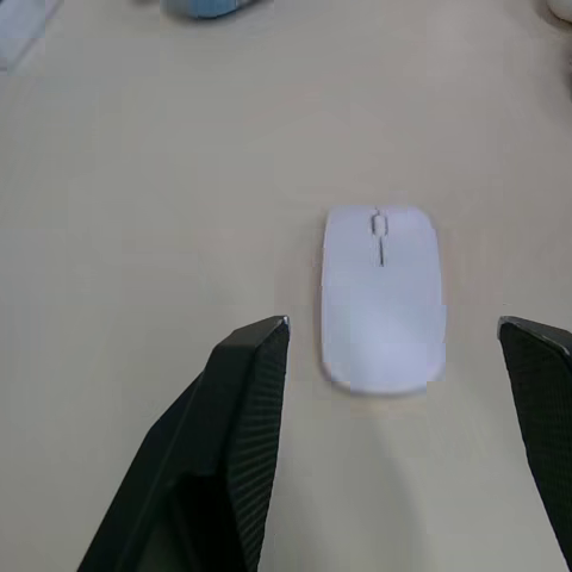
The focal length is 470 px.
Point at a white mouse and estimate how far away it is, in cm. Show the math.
Location: (383, 310)
Endpoints: (322, 300), (442, 300)
Apparent size = 442 − 322 = 120 px
Real size ≈ 5.3 cm
Depth = focal length × real size / apparent size = 470 × 5.3 / 120 = 20.8 cm
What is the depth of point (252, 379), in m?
0.069
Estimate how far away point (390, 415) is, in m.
0.179
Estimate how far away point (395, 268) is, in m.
0.216
